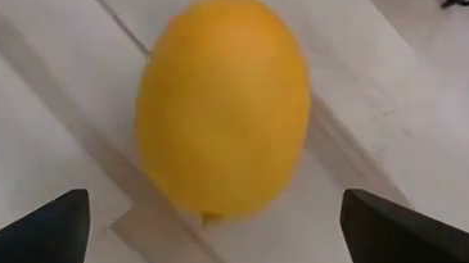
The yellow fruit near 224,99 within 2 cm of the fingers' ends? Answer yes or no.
no
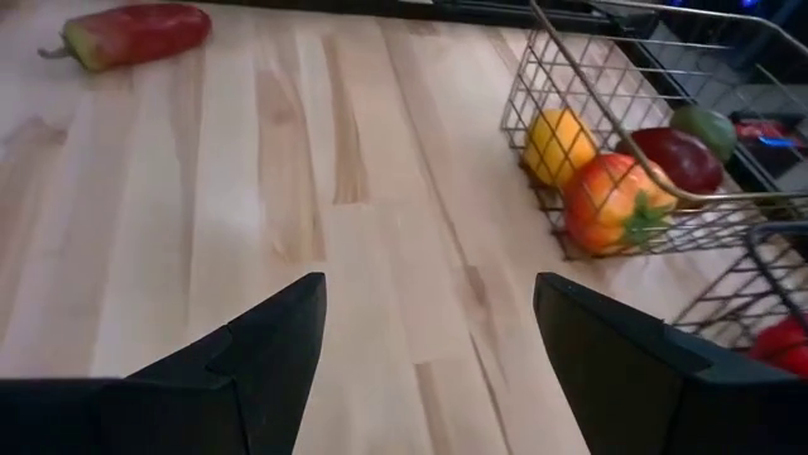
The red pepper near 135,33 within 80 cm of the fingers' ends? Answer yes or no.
yes
